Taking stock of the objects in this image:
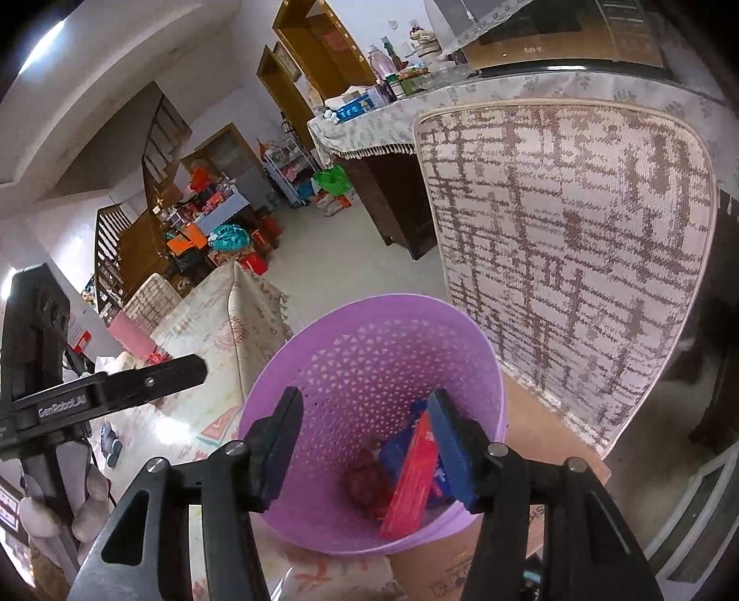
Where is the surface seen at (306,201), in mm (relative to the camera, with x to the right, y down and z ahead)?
(-824, -1664, 3723)

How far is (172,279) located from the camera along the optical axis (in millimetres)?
2542

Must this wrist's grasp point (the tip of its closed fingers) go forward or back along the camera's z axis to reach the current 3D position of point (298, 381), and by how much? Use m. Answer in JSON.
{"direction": "forward", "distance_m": 0.142}

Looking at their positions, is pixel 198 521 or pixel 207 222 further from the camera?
pixel 207 222

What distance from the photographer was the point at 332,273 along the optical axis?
2.003 meters

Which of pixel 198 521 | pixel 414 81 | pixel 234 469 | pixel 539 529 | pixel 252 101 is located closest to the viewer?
pixel 234 469

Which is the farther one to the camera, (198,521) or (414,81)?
(414,81)

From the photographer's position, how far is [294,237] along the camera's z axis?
3.020 m

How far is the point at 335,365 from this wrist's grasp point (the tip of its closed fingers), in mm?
160

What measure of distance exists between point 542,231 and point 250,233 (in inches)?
119.26

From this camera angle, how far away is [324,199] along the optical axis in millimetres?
2911

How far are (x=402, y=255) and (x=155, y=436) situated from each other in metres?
1.631

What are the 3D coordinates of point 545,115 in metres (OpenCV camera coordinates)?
(0.178, -0.200, 0.181)

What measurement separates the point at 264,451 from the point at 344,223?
2.669 meters

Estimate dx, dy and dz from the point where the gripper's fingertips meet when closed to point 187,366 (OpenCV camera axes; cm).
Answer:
(-10.4, -0.9, 1.1)

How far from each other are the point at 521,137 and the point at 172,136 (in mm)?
5403

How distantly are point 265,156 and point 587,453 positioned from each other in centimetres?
426.9

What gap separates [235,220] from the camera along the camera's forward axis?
2.764 metres

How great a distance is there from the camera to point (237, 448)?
75 millimetres

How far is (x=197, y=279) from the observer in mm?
2561

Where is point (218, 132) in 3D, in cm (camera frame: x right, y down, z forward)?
(-244.1, -311.7, 352.4)

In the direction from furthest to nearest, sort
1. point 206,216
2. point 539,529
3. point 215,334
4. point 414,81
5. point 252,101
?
point 252,101 > point 206,216 > point 414,81 > point 215,334 > point 539,529

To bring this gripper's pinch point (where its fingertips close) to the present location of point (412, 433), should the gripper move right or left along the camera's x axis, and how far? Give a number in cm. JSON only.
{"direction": "right", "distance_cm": 5.2}

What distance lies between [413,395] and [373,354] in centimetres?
7.4

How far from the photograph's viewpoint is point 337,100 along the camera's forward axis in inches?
49.44

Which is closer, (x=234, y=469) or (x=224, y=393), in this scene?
(x=234, y=469)

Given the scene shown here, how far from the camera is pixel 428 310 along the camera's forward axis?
231 millimetres
